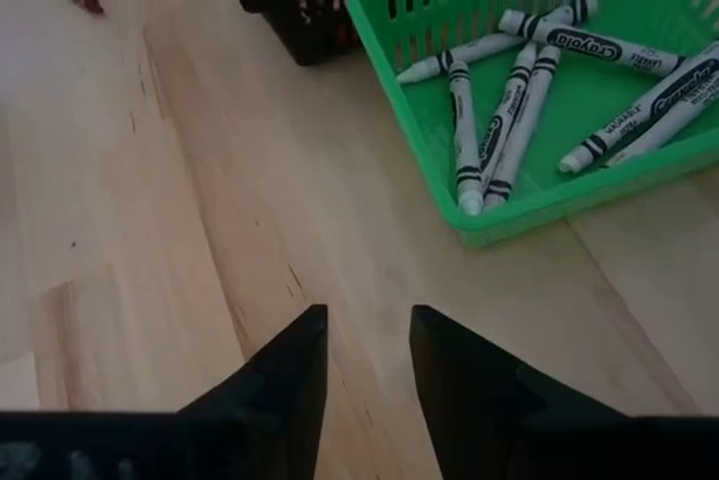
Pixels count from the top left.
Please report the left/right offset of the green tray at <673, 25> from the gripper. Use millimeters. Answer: right by 133 mm
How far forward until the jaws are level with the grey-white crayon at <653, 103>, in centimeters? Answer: approximately 7.8 cm
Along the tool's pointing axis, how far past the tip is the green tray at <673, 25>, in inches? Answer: approximately 4.4 in
